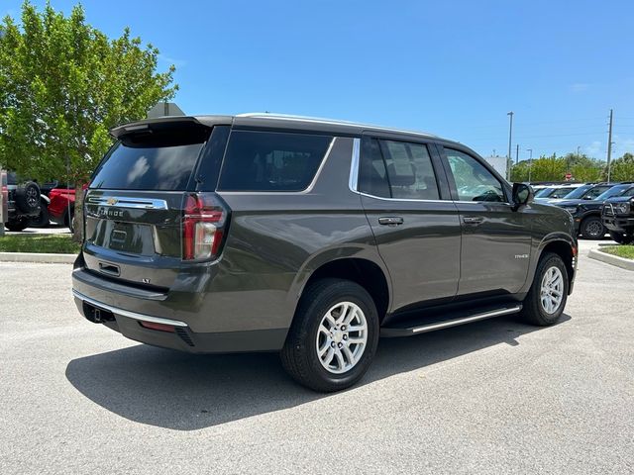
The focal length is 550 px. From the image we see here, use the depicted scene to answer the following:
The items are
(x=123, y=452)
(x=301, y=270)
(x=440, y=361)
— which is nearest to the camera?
(x=123, y=452)

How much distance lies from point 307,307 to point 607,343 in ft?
10.8

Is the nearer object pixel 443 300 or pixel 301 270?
pixel 301 270

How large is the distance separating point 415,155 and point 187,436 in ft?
9.44

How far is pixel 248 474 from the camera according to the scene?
2844 millimetres

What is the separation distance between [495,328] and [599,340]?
3.28 feet

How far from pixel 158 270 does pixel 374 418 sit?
5.48ft

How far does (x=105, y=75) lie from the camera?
11570mm

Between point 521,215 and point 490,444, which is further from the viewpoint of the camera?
point 521,215

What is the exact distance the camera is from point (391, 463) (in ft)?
9.76

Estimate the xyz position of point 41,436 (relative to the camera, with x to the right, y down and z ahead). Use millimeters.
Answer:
(-1605, 1161, 3215)

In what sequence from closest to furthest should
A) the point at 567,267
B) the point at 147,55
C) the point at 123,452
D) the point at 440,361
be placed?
the point at 123,452
the point at 440,361
the point at 567,267
the point at 147,55

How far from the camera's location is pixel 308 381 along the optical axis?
3.84 meters

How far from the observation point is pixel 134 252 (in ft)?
12.1

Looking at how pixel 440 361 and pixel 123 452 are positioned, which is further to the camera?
pixel 440 361

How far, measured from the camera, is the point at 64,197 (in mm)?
16250

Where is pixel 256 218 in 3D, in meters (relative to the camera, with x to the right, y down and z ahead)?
(-0.39, -0.12, 3.50)

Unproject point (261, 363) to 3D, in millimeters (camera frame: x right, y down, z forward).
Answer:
(-469, 1059, 4633)

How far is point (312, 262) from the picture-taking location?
372cm

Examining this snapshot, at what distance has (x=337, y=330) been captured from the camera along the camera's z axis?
3949 millimetres

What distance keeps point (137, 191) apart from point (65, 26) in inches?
356

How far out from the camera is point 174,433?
3.30m

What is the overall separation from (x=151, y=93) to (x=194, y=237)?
983 cm
